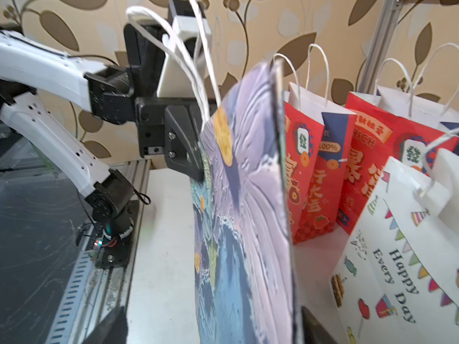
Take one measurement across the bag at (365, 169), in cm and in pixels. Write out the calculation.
True span ≈ 24.7 cm
Edge pixels: (337, 222), (395, 115)
Apparent span = √((395 - 337)² + (222 - 115)²) = 122 px
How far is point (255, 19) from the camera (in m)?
0.63
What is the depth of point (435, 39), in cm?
54.2
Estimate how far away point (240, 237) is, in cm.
10.9
